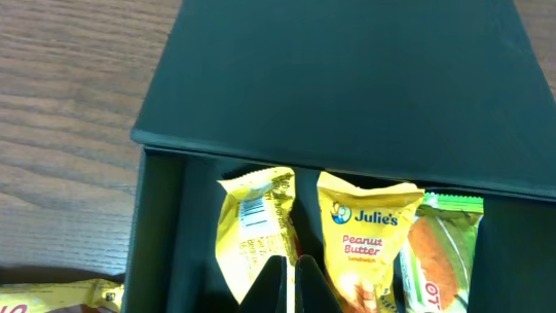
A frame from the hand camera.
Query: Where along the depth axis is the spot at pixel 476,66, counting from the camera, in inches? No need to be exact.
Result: About 7 in from the camera.
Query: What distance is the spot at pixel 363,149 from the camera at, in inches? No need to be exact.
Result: 5 in from the camera.
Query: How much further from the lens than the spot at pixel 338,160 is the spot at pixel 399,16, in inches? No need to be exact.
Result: That's about 2 in.
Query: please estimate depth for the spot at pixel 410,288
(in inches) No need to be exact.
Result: 8 in, roughly.
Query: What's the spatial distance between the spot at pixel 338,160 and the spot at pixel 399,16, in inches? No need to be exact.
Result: Looks like 4 in.
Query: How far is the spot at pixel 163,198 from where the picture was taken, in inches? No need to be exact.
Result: 7 in, roughly.
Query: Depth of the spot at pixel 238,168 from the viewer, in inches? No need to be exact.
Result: It's roughly 8 in from the lens.
